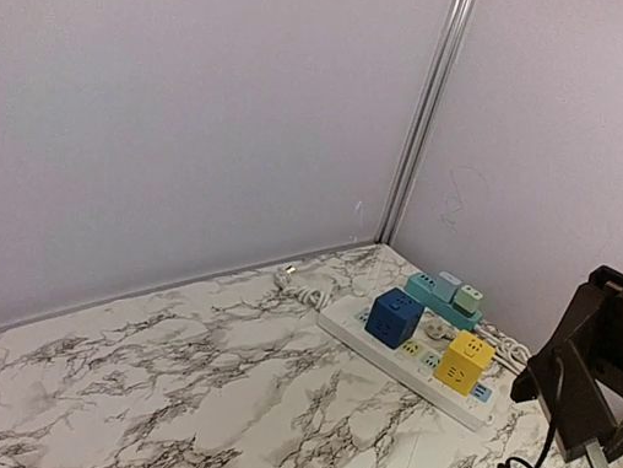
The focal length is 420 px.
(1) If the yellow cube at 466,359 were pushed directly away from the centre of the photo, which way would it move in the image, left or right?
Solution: right
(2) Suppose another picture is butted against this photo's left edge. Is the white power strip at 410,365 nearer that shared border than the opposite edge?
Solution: no
